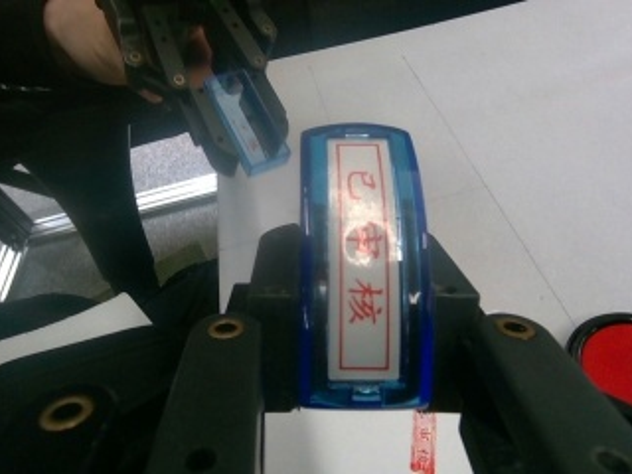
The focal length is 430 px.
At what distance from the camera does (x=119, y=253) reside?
0.463 metres

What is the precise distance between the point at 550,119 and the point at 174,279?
0.381 m

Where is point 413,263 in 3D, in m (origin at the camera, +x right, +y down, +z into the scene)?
(0.018, 0.005, 0.079)

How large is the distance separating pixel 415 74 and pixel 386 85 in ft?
0.105

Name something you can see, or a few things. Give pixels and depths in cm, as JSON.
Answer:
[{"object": "blue stamp", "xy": [364, 267], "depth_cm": 7.9}]

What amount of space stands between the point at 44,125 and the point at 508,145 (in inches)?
14.22

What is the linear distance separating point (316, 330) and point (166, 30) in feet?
0.626

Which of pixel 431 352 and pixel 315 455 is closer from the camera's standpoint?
pixel 431 352

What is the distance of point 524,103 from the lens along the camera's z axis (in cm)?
36.1

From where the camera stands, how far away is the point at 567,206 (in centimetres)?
28.9

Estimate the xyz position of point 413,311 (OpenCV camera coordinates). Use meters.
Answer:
(0.018, 0.013, 0.078)

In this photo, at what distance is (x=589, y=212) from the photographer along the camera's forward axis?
0.284m

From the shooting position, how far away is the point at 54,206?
146.0 centimetres

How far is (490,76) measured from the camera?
39.2 cm

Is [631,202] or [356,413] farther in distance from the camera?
[631,202]

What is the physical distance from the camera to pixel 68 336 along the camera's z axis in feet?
0.968

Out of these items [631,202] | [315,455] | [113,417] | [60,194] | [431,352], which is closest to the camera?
[113,417]

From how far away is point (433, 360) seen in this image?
0.255 feet
